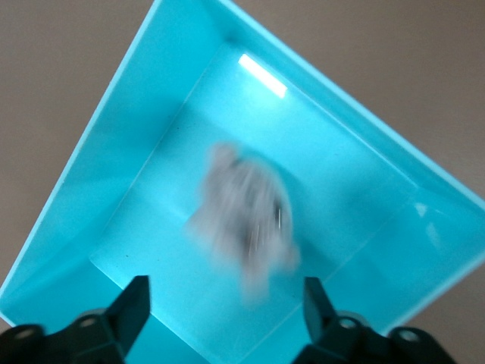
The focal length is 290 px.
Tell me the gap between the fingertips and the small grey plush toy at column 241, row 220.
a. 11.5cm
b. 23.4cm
a. 11.5cm

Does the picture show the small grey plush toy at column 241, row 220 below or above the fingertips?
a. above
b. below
a. above

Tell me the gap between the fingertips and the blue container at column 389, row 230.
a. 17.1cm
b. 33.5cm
a. 17.1cm

